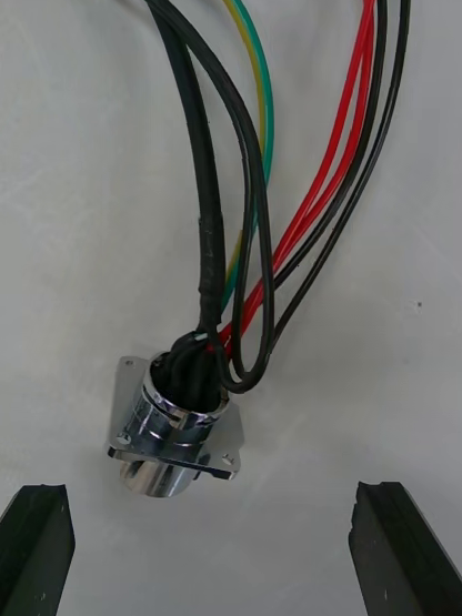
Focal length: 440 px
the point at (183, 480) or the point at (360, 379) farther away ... point at (360, 379)
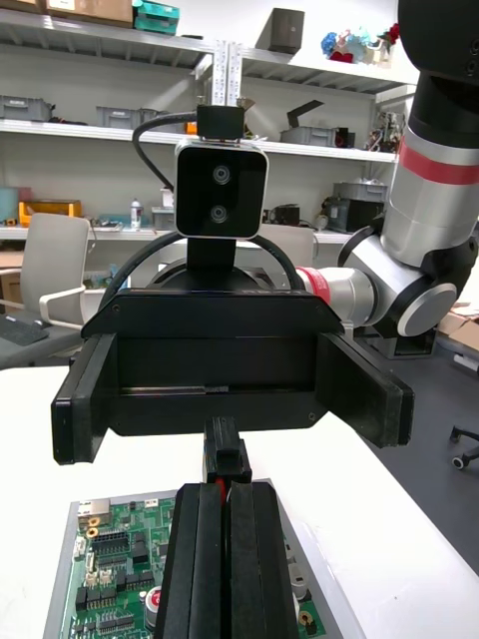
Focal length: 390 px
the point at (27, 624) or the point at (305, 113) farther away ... point at (305, 113)
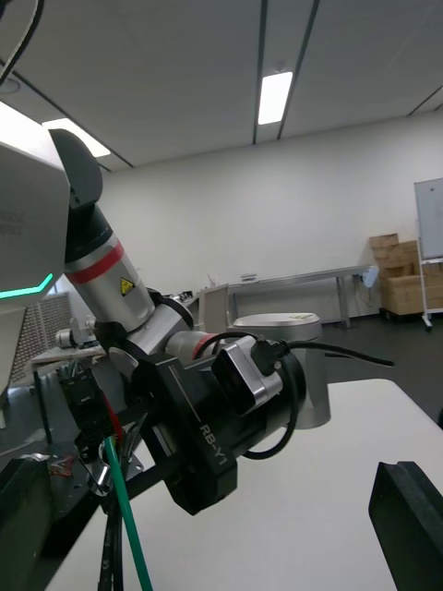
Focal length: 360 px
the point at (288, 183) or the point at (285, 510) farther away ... point at (288, 183)
